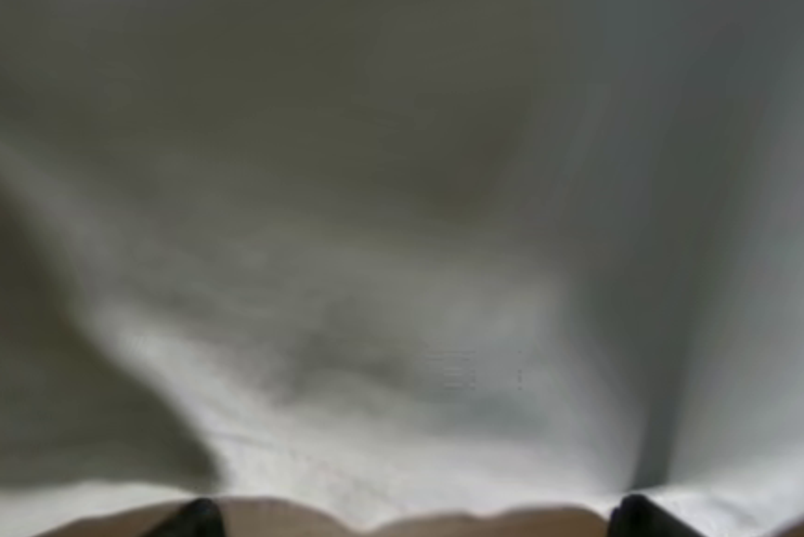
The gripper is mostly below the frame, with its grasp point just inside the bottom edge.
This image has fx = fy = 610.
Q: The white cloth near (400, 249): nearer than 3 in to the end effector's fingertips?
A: yes
